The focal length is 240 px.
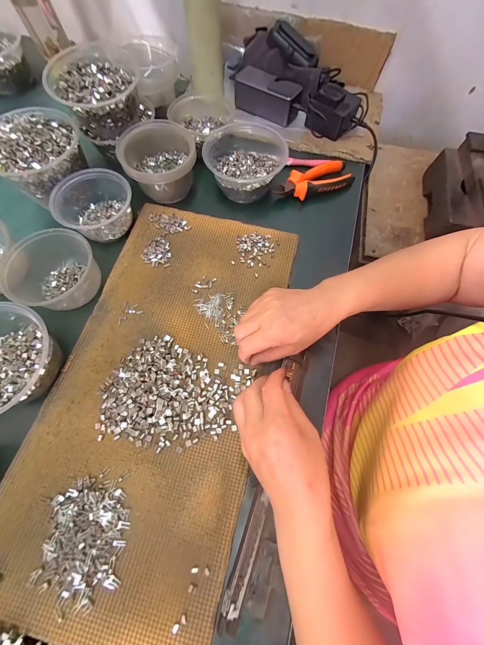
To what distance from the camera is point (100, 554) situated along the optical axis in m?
0.240

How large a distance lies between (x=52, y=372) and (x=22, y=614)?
0.751 feet

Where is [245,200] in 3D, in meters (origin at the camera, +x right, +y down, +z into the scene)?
(0.005, -0.214, 0.412)

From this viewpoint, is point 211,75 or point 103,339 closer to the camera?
point 103,339

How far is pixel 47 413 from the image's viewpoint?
0.954 ft

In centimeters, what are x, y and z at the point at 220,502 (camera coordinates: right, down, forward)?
(-2.4, 19.9, 26.0)

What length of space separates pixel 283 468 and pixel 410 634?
11.7 centimetres

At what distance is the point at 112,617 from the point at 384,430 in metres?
0.319

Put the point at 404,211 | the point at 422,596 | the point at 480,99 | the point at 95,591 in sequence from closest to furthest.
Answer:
the point at 422,596
the point at 95,591
the point at 404,211
the point at 480,99

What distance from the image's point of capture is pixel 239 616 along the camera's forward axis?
0.753 ft

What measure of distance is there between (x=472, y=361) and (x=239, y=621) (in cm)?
32.5

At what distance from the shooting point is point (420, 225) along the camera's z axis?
1.394 feet

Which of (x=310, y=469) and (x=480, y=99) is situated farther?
(x=480, y=99)

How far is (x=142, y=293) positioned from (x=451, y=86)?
2.388 feet

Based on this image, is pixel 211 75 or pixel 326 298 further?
pixel 211 75

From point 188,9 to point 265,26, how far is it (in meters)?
0.179

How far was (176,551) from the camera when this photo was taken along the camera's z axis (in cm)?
24.4

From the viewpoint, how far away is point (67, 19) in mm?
579

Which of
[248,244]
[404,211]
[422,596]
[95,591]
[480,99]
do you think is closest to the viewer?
[422,596]

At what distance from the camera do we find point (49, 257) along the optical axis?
1.196ft

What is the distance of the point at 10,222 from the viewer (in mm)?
404

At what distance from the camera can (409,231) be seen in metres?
0.423

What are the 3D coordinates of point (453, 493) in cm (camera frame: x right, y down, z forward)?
(14.9, 12.1, 16.6)
